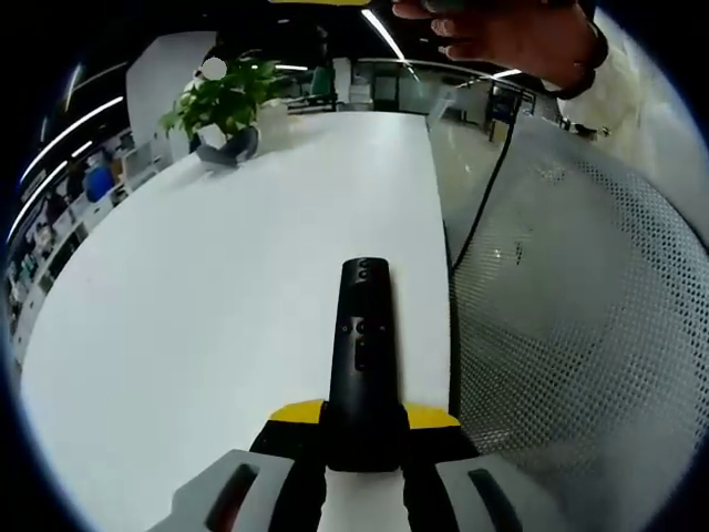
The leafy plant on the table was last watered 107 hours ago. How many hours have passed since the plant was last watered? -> The plant was last watered 107 hours ago.
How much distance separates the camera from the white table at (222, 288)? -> 186 millimeters
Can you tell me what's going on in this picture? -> A gripper with yellow and black tips holds a long black object over a white table in an office, with a leafy plant further back and a hand at the top.
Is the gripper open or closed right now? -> Closed on an object
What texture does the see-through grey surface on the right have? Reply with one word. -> Mesh
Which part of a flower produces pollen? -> The anther, on the stamen
